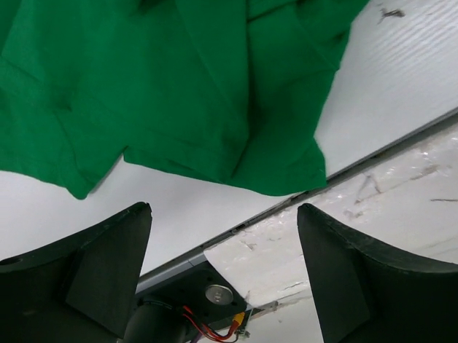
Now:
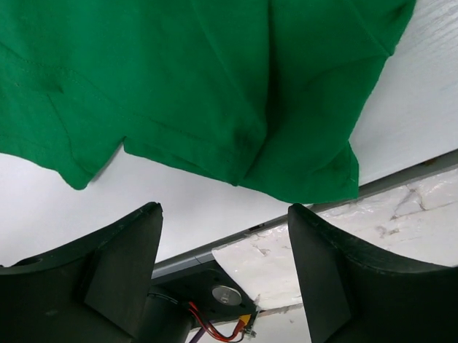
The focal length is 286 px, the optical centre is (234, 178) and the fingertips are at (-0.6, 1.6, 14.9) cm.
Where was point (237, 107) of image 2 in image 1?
[224, 115]
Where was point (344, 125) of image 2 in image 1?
[309, 125]
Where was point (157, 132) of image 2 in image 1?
[156, 140]
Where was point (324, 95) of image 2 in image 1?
[291, 101]
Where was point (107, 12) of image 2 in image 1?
[119, 43]
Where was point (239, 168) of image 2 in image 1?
[226, 168]
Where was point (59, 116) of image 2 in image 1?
[65, 132]
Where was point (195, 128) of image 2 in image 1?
[189, 135]
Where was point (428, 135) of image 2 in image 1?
[374, 131]
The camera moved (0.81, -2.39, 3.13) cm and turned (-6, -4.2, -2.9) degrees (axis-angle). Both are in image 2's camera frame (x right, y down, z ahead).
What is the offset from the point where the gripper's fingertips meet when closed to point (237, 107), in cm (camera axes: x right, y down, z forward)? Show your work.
Same point in image 1: (224, 115)
Lens distortion: small
Without the rotation = (224, 115) rotated by (6, 4.2, 2.9) degrees = (249, 83)
Shift in y = 83 - 107 = -24 px
Pixels from centre = 83 - 178 = -95 px
Depth = (focal length × move down - pixels from centre × move ahead) / shift = (286 × (-2.39) - (-95) × 3.13) / (-24) = (-683.54 - (-297.35)) / (-24) = -386.19 / (-24) = 16.1 cm
Right of the camera = (x - centre x) × depth / focal length = (237 - 234) × 16.1 / 286 = 0.2 cm
Down from the camera = (y - centre y) × depth / focal length = (107 - 178) × 16.1 / 286 = -4.0 cm
Offset = (right, down, depth) - fingertips = (0.2, -4.0, 16.1) - (-0.6, 1.6, 14.9) = (0.8, -5.6, 1.2) cm
Between the fingers? no
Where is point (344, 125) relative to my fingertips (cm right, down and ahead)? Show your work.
Same point in image 1: (309, 125)
Lens distortion: small
Without the rotation = (309, 125) rotated by (6, 4.2, 2.9) degrees = (338, 96)
Shift in y = 96 - 125 = -29 px
Pixels from centre = 96 - 178 = -82 px
Depth = (focal length × move down - pixels from centre × move ahead) / shift = (286 × (-2.39) - (-82) × 3.13) / (-29) = (-683.54 - (-256.66)) / (-29) = -426.88 / (-29) = 14.7 cm
Right of the camera = (x - centre x) × depth / focal length = (344 - 234) × 14.7 / 286 = 5.7 cm
Down from the camera = (y - centre y) × depth / focal length = (125 - 178) × 14.7 / 286 = -2.7 cm
Offset = (right, down, depth) - fingertips = (5.7, -2.7, 14.7) - (-0.6, 1.6, 14.9) = (6.3, -4.3, -0.2) cm
Between the fingers? no
